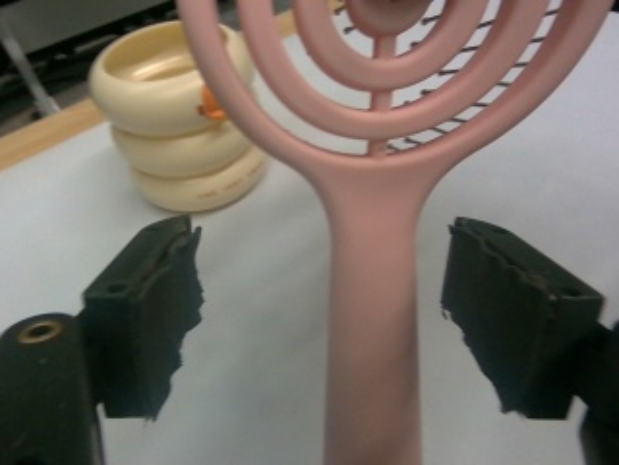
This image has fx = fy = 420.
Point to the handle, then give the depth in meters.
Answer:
(374, 320), 0.109 meters
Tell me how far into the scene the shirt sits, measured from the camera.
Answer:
not in the image
